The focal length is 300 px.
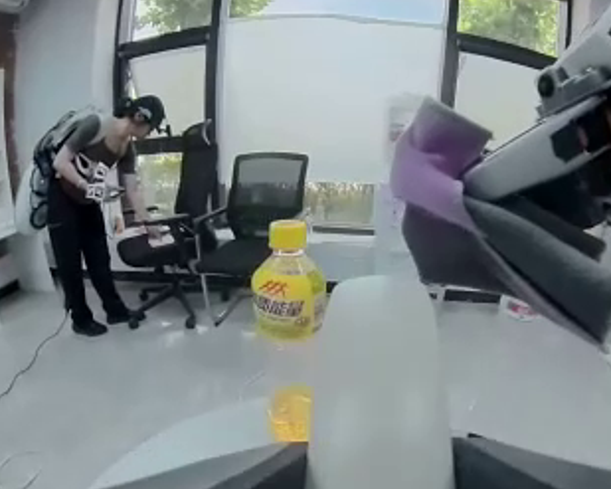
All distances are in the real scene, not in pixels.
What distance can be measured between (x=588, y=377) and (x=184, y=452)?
1878 mm

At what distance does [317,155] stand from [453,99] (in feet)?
3.584

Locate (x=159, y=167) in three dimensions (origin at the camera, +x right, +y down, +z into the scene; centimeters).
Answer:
(-128.4, -68.7, 259.4)

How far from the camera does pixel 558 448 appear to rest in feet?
2.348

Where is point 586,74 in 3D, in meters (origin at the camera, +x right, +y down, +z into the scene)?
(0.167, -0.119, 0.127)

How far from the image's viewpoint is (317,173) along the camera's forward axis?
7.703ft

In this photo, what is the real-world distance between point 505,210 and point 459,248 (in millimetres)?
37

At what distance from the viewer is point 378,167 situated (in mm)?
2239

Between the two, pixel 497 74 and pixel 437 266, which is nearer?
pixel 437 266

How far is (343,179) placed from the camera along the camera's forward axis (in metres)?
2.320

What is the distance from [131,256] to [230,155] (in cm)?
113.7

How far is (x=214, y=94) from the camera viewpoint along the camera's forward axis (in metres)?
2.253

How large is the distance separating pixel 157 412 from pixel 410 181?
141.5 cm

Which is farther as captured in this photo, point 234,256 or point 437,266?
point 234,256

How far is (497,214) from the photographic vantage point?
5.64 inches

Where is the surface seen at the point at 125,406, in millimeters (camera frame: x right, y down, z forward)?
(-840, 679, 1160)

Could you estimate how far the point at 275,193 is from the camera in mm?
1861

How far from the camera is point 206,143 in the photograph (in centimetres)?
183.5

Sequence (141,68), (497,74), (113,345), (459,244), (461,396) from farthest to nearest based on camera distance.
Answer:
(141,68) > (497,74) > (113,345) > (461,396) > (459,244)

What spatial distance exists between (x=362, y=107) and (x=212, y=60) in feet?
3.928

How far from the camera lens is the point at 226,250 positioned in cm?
177.3

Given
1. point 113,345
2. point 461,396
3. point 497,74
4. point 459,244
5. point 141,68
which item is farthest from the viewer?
point 141,68

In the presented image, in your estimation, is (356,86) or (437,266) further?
(356,86)
